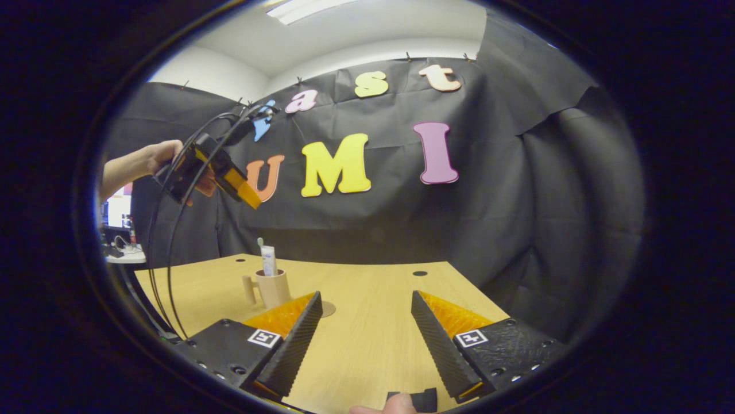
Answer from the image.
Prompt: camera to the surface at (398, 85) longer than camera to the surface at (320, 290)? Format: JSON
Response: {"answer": true}

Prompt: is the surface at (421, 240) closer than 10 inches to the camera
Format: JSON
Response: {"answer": false}

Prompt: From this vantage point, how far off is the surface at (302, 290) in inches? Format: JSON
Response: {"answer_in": 17.4}

